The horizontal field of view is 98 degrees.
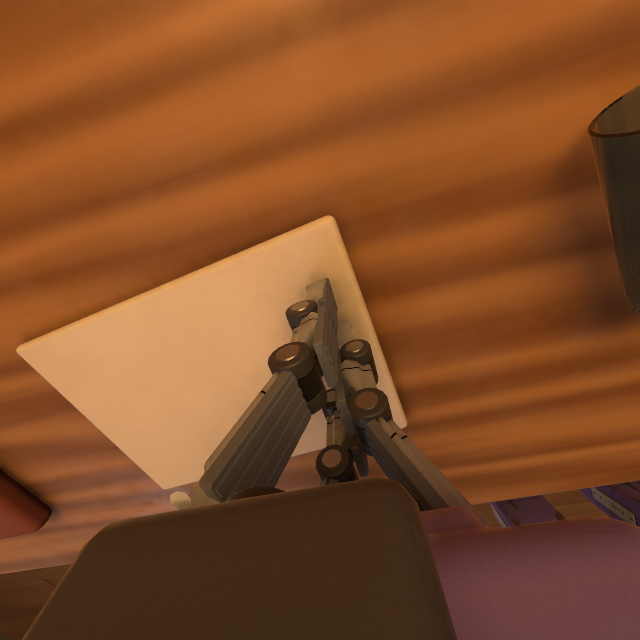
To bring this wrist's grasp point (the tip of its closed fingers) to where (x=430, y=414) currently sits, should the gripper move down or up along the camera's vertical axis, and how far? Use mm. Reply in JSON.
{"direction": "down", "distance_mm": 54}

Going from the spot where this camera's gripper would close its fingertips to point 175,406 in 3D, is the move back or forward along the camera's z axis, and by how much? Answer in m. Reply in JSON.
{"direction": "forward", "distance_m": 0.043}

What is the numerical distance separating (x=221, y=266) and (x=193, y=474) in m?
0.186

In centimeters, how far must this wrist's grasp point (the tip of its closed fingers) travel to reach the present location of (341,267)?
4.5

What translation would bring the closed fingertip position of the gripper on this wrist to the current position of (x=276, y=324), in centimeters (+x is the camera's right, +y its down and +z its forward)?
(-3.7, -1.4, 1.2)

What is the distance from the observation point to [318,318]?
10.9 cm

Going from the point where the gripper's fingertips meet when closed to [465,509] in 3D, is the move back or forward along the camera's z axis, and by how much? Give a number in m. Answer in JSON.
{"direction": "back", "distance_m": 0.109}

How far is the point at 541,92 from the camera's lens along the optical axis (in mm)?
120

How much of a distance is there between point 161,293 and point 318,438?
5.78 inches

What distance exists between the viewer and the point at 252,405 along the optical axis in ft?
0.242

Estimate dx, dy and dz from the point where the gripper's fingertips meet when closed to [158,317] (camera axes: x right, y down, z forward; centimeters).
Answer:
(-10.7, -1.8, 1.1)

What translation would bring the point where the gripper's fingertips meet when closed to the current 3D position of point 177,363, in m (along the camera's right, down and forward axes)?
(-0.103, 0.012, 0.026)

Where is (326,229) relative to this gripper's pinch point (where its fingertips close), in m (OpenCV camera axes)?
(-0.008, -0.062, -0.014)

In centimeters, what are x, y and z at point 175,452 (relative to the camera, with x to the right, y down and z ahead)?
(-11.4, 10.5, 21.9)

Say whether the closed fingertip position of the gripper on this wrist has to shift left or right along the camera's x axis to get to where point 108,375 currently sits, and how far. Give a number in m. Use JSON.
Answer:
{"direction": "left", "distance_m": 0.152}

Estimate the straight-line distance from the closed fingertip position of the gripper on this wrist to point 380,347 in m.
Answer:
0.035

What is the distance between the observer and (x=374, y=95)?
0.397 feet

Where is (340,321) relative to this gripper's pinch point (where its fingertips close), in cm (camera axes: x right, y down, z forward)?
(0.1, -1.6, 0.4)

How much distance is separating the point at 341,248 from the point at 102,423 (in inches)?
8.49

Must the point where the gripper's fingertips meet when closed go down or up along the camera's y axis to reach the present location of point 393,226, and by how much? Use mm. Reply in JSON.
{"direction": "up", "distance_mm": 66}
